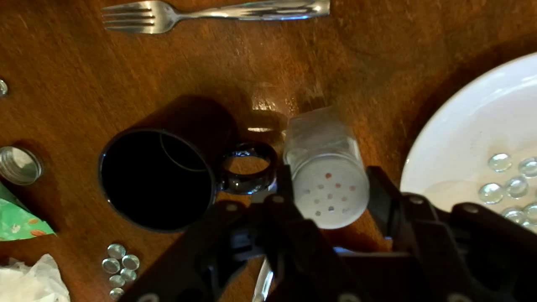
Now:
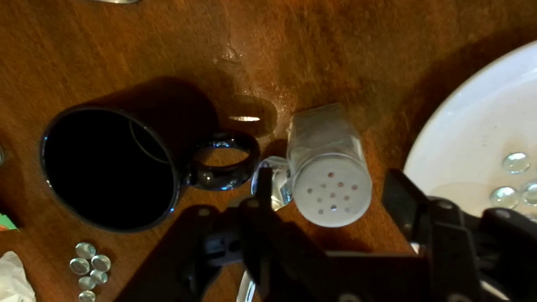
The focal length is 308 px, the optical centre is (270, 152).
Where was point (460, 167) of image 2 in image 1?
[452, 167]
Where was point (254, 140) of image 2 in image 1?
[272, 149]
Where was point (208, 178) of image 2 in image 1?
[236, 184]
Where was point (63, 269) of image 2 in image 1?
[95, 269]
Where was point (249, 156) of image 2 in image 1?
[270, 165]
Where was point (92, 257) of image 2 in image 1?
[123, 257]
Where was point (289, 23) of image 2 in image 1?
[300, 47]
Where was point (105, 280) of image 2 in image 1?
[134, 277]
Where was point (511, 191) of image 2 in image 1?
[496, 187]
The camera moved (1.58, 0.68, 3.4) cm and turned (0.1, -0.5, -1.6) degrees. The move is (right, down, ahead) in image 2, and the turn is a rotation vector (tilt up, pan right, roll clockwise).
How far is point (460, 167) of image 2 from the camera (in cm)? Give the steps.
In image 1: (452, 167)
Lens distortion: small
With the camera's turn undone = (452, 167) rotated by (-0.1, 0.5, 1.6) degrees = (455, 173)
Disparity in y = 173 - 167 = 6 px, too small to triangulate
Depth: about 24.4 cm
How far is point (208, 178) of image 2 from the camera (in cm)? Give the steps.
In image 1: (236, 184)
Lens distortion: small
With the camera's turn undone = (236, 184) rotated by (-0.1, 0.5, 1.6) degrees = (238, 184)
Disparity in x = 238 - 208 = 30 px
Pixels from centre = 238 - 270 = -32 px
Depth = (focal length * move right - pixels from centre * move ahead) / disparity = (308 * 1.58 - (-32) * 3.4) / 30 = (486.64 - (-108.8)) / 30 = 595.44 / 30 = 19.8 cm
